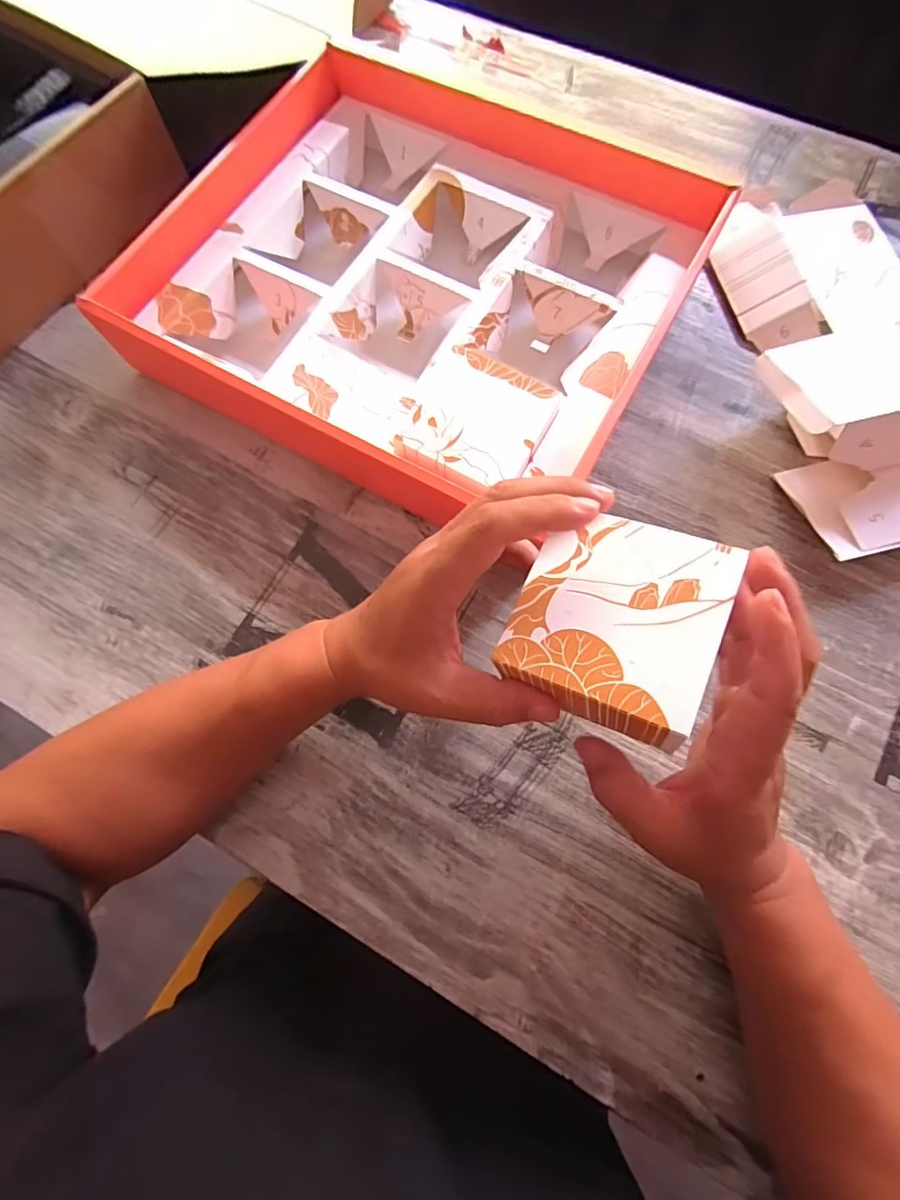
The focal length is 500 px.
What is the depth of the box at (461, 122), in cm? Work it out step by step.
Edge pixels: (178, 195), (620, 420)
Physical size ≈ 39.3 cm
Size in pixels = √((620 − 178)² + (420 − 195)²) = 496 px
Depth = focal length × physical size ÷ size in pixels = 500 × 39.3 ÷ 496 = 39.6 cm
